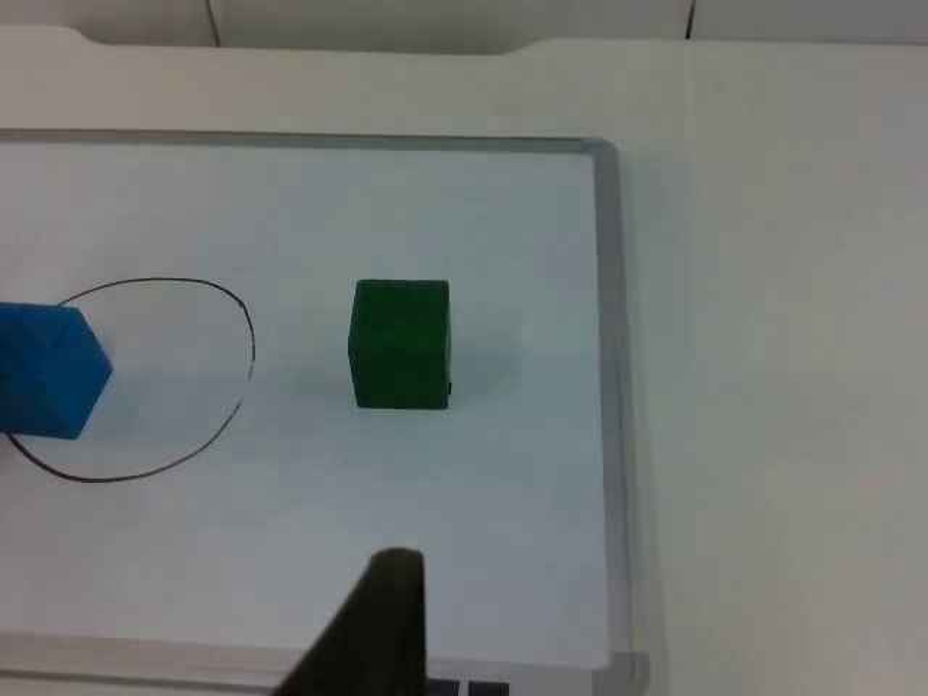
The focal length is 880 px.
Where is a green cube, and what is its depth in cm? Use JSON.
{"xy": [400, 318], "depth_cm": 43.9}
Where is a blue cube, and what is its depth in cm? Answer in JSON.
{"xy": [55, 369], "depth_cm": 42.9}
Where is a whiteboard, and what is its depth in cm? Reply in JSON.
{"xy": [239, 547], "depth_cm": 42.1}
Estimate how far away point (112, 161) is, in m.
0.621
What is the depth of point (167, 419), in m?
0.471
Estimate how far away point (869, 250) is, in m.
0.537
